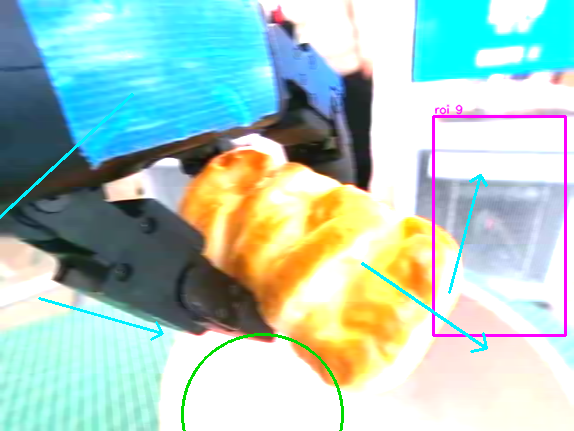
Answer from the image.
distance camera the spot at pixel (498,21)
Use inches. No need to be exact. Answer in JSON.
{"estimate_in": 35}
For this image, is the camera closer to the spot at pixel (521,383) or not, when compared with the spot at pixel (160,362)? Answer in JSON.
{"estimate": true}
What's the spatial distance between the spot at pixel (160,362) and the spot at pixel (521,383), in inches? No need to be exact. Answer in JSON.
{"estimate_in": 11}
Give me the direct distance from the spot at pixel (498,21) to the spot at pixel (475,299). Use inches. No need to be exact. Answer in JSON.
{"estimate_in": 38}
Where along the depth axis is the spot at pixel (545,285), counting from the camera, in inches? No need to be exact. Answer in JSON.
{"estimate_in": 47}
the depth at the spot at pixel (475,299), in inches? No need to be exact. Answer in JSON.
{"estimate_in": 9}
